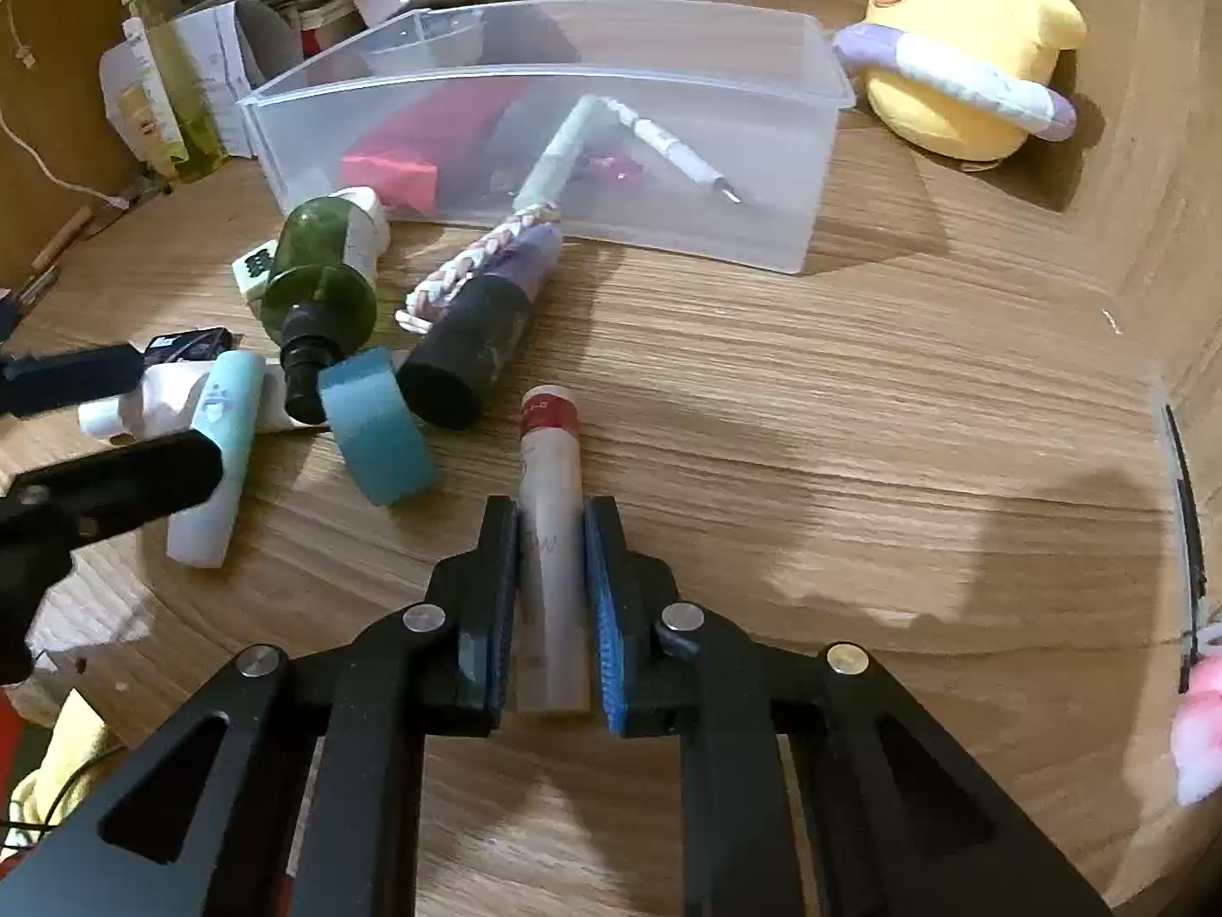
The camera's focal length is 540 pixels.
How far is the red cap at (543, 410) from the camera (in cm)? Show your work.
True span: about 1.5 cm
Endpoints: (521, 410), (577, 411)
Span in the image = sqrt((577 - 521)^2 + (411 - 410)^2) = 56 px
Distance = focal length * true span / span in the image = 540 * 1.5 / 56 = 14.5 cm
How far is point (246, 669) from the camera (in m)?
0.06
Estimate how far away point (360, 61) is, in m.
0.26
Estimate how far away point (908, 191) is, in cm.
22.2
